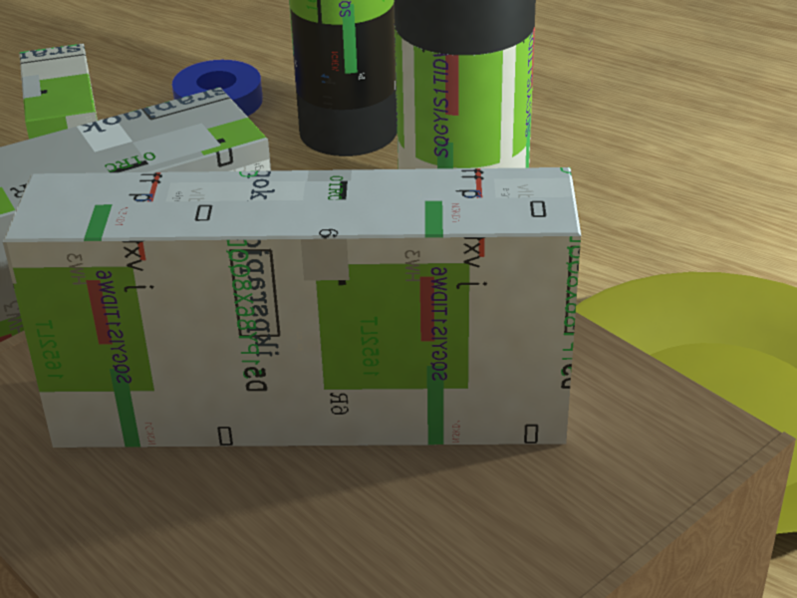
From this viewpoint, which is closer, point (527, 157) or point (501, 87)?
point (501, 87)

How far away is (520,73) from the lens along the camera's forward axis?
33.46 inches

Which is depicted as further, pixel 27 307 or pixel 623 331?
pixel 623 331

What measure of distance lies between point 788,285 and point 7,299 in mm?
474

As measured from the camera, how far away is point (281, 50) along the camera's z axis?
116.8 centimetres

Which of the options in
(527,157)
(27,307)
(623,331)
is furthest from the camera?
(527,157)

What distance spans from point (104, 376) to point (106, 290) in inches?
1.49

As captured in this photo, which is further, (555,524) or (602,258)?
(602,258)

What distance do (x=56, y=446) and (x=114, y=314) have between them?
2.65 inches

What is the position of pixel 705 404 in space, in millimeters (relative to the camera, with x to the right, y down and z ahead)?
(114, 39, 507)

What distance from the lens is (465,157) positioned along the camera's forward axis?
869 mm

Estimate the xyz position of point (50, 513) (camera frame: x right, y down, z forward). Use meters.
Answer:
(-0.120, 0.074, 0.471)

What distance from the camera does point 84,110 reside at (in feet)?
2.50

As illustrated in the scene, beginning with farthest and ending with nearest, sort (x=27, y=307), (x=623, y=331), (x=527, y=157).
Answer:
(x=527, y=157) > (x=623, y=331) > (x=27, y=307)

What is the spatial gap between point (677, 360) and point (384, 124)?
0.32 meters

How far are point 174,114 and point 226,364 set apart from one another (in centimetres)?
26.0

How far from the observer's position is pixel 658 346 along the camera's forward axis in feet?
2.75

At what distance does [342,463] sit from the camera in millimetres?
487

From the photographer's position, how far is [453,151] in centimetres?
86.7

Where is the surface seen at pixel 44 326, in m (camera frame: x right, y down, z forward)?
(-0.119, 0.009, 0.461)

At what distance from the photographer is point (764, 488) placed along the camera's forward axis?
49.2 cm

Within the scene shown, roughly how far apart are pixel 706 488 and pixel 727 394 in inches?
13.51

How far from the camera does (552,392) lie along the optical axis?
1.562 ft
